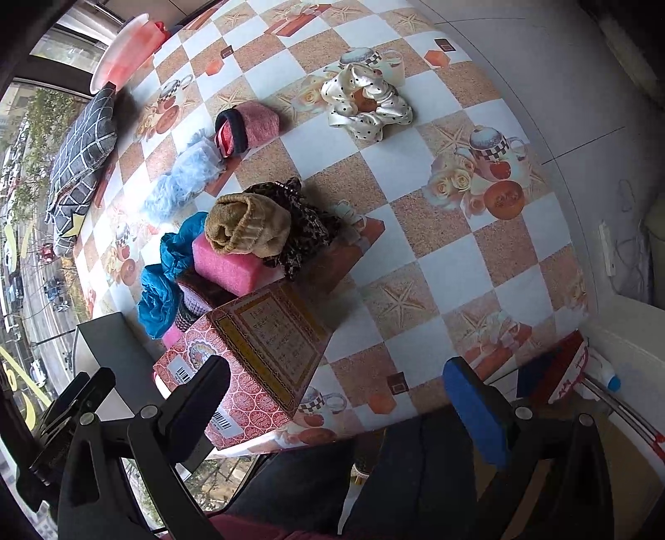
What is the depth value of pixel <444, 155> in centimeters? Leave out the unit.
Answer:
22.2
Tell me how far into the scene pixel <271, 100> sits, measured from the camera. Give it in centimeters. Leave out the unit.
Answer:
23.9
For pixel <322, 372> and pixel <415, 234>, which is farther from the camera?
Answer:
pixel <322, 372>
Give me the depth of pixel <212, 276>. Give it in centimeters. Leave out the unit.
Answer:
24.2
